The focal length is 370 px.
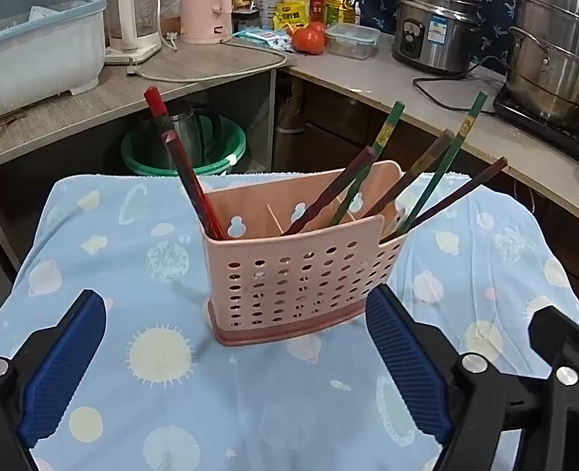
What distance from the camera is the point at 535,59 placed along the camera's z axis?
0.605 m

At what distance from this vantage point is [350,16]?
3.416 feet

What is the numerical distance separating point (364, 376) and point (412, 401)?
26.1cm

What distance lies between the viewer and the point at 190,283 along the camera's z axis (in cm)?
39.5

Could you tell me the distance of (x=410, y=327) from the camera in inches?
3.89

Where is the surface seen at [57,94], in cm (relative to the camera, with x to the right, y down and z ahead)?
(-45.9, -27.3, 58.4)

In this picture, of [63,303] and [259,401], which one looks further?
[63,303]

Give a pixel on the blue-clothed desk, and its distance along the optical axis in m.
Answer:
(173,426), 0.279 m

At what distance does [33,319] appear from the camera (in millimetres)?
323

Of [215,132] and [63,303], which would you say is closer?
[63,303]

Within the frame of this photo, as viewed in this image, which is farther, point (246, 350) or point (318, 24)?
point (318, 24)

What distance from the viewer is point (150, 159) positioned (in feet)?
2.943

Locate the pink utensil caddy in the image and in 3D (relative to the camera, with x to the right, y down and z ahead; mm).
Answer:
(300,275), at (9, 32, 295)

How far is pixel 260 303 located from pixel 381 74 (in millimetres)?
770

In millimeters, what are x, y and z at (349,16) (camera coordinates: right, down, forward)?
(222, -700, 1038)

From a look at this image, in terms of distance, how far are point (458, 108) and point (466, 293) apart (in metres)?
0.520

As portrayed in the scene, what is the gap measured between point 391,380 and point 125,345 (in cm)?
26.1

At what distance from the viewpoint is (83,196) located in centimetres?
45.4

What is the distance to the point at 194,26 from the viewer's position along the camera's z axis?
33.32 inches
